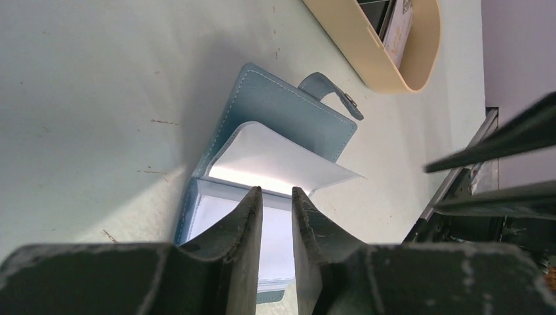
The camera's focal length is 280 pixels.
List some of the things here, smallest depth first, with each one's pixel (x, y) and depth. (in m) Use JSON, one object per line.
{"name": "blue leather notebook", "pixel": [275, 135], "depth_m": 0.150}
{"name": "beige desk organizer", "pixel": [347, 24], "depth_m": 0.209}

